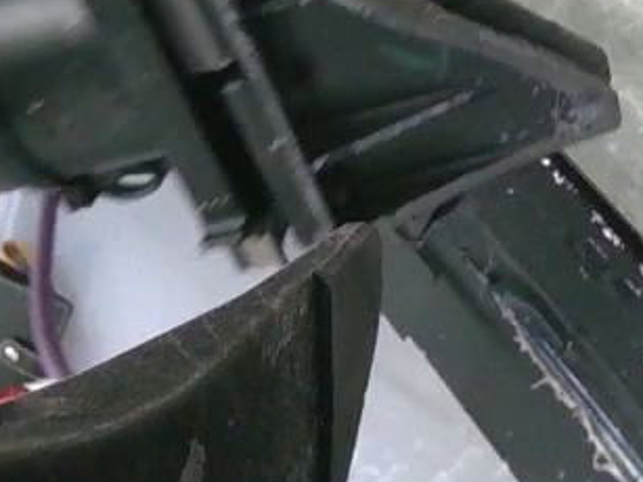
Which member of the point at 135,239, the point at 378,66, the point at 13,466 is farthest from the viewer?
the point at 135,239

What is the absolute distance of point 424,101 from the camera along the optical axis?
0.724ft

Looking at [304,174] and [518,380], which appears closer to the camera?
[304,174]

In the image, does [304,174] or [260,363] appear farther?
[304,174]

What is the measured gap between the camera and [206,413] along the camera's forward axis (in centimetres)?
8.6

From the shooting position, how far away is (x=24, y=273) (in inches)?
29.70

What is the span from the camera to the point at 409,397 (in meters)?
0.437

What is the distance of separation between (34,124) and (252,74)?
5.2cm

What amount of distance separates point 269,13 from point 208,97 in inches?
0.93

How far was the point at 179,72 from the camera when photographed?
203mm

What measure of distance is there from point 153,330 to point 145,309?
1.5 cm

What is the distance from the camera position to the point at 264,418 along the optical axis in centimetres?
10.0

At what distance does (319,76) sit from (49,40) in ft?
0.187

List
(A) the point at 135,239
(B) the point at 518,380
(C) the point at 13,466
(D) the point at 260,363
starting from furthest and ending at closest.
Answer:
(A) the point at 135,239
(B) the point at 518,380
(D) the point at 260,363
(C) the point at 13,466

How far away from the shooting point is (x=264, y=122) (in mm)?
209

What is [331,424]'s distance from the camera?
0.124 m

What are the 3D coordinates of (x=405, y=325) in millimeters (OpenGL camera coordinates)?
(39, -38, -427)

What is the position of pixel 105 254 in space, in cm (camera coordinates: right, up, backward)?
(-14.0, -0.6, -68.1)

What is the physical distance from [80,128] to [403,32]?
0.075 meters

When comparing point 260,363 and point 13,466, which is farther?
point 260,363

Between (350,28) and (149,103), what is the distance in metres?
0.046

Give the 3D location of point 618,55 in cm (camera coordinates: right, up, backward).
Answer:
(10.6, 6.6, -31.1)

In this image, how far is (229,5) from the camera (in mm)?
193
